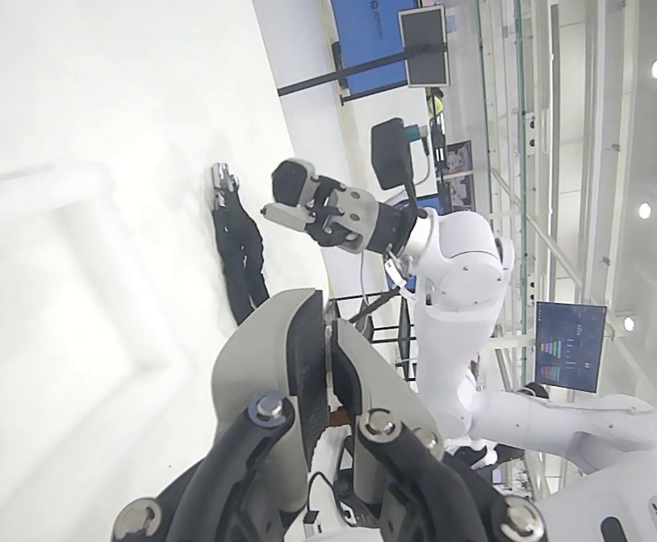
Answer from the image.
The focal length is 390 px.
Input: Which of the surface at (167, 276) and the tray near (59, 266) is at the front, depth-wise? Reply in plain English.
Output: That's the tray near (59, 266).
Input: How far from the surface at (457, 119) is the tray near (59, 266) in inches? Reply in plain English.
Output: About 212.8 in, straight-line.
Input: Which is nearer to the camera, would you say: the surface at (250, 148) or the surface at (650, 10)? Reply in plain English.
Output: The surface at (250, 148) is closer.
Input: What's the range from the camera to the surface at (457, 119) in inches? Reply in plain English.
Output: Depth: 196.7 in.
Input: Which is farther away in this picture, the surface at (260, 178) or the surface at (380, 126)? Reply in plain English.
Output: Looks like the surface at (260, 178).
Input: Let me know the depth of the surface at (303, 249). Measure in inches. Reply in plain English.
Output: Estimated at 28.1 in.
